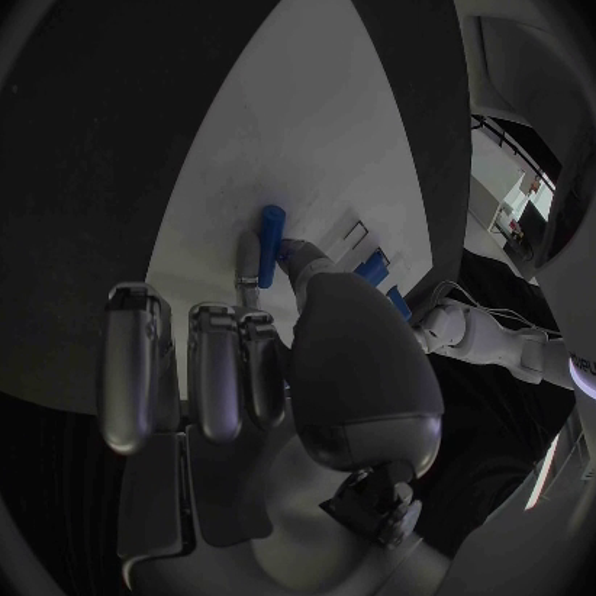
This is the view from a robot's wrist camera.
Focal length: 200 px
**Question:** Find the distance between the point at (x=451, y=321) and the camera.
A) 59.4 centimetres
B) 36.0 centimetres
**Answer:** B)

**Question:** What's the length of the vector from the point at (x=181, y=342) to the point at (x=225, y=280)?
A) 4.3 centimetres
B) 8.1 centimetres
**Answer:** B)

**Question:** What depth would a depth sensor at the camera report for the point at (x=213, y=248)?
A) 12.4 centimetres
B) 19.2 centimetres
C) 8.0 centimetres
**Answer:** A)

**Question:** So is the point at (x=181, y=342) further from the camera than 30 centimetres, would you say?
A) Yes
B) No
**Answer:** B)

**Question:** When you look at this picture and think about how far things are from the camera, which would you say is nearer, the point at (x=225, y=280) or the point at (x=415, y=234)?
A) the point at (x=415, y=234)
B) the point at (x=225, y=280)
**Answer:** B)

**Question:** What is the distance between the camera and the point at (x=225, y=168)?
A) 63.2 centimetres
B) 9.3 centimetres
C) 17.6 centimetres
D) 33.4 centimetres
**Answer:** B)

